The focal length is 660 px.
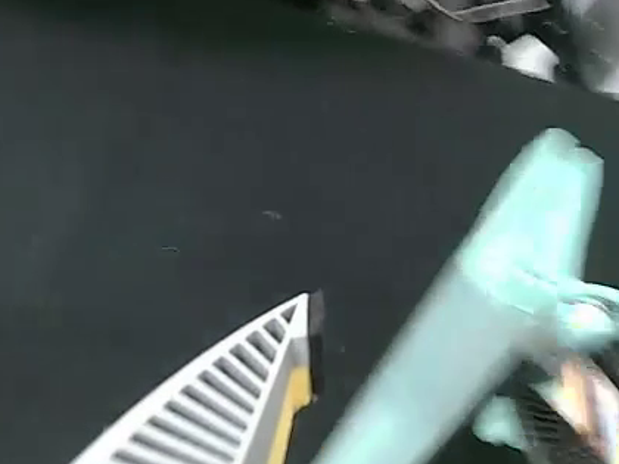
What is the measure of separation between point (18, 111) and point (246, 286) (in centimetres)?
21.2

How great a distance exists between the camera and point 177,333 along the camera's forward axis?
1.319ft

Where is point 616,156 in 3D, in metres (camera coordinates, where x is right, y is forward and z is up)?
(0.249, 0.521, 0.061)

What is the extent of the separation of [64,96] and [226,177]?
0.136 meters

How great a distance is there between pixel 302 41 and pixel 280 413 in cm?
48.0

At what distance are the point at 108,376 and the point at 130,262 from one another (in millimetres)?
73

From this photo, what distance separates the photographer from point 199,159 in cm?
47.6

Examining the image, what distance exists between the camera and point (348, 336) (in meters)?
0.410

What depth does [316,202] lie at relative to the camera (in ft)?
1.524

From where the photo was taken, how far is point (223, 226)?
0.447 meters

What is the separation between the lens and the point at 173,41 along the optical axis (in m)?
0.538

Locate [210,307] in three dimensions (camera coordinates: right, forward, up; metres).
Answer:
(-0.060, 0.414, -0.046)

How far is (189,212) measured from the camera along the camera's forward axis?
1.477 feet

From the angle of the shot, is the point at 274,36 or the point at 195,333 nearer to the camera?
the point at 195,333

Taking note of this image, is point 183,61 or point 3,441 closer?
point 3,441

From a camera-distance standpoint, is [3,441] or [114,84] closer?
[3,441]

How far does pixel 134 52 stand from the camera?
0.528m
